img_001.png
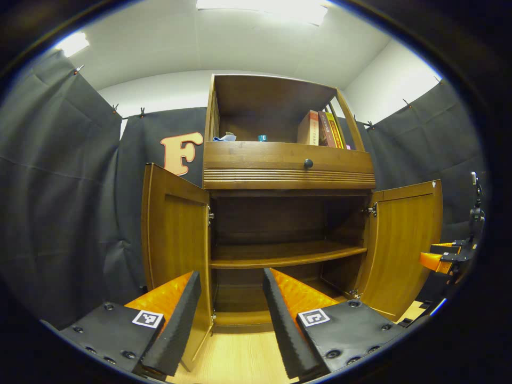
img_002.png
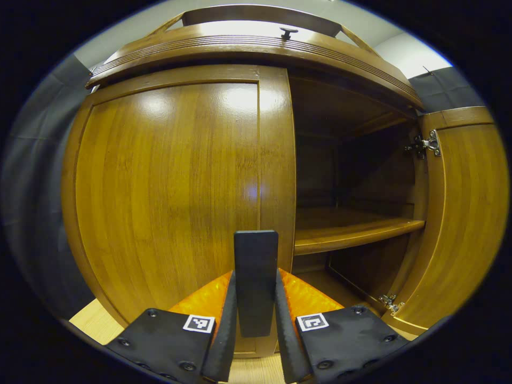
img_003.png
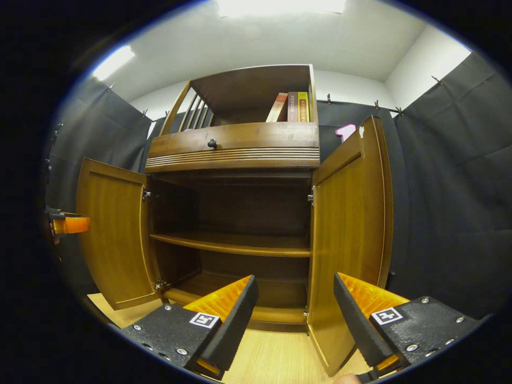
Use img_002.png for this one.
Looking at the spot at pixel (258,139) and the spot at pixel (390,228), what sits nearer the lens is the spot at pixel (258,139).
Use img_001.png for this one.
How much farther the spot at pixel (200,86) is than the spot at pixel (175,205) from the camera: 123.8 centimetres.
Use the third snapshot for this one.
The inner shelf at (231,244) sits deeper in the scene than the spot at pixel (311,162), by 10.1 centimetres.
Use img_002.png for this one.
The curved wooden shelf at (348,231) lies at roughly 19.3 centimetres from the camera.
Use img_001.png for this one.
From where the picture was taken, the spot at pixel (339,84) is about 184.1 centimetres away.
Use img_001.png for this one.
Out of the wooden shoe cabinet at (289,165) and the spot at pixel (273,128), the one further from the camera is the spot at pixel (273,128).
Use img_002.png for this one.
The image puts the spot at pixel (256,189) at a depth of 14.9 centimetres.
